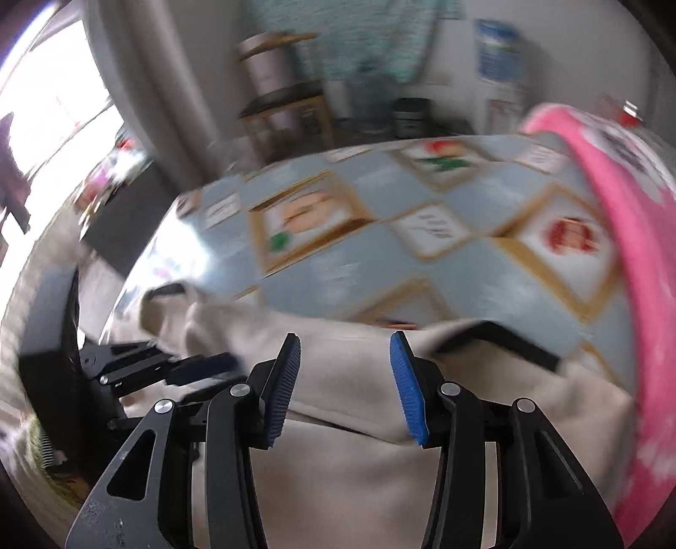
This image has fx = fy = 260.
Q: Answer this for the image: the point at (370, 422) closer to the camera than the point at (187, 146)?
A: Yes
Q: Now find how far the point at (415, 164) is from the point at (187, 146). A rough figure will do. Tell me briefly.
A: 61 inches
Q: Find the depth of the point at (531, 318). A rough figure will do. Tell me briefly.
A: Around 6 inches.
